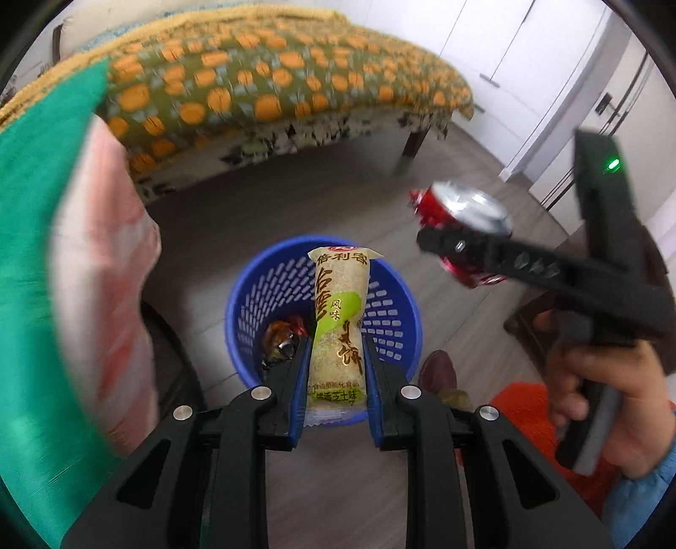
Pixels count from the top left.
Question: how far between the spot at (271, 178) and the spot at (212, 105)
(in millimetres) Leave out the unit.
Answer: 462

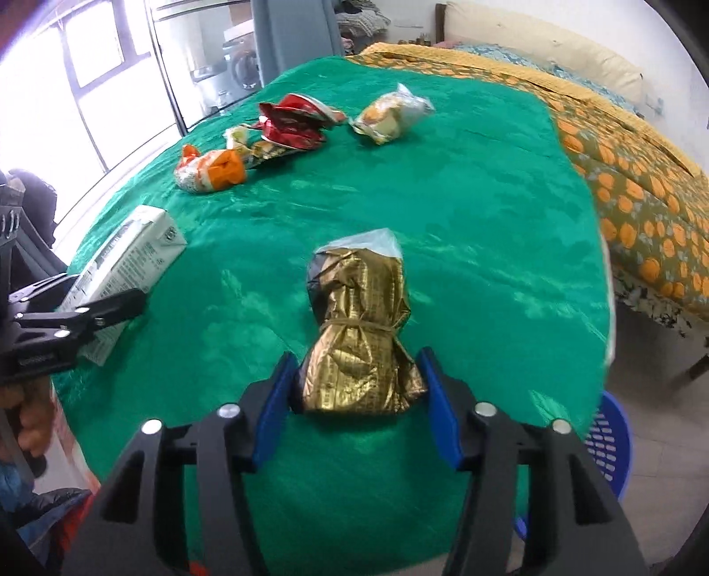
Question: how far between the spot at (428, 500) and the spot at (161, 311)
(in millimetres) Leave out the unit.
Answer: 186

